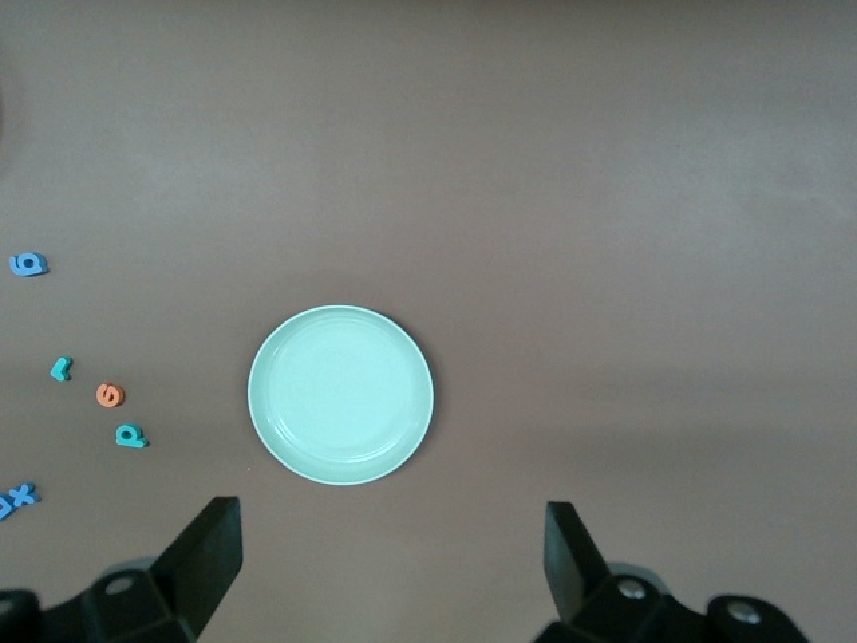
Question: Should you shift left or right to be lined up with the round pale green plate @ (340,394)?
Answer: Left

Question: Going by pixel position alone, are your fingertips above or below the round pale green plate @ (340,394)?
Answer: Below

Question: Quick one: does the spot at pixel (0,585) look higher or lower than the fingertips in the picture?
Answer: Lower

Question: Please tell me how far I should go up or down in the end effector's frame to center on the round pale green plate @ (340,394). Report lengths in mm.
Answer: Down by 66 millimeters

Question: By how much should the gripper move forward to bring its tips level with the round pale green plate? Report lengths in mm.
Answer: Around 406 millimeters

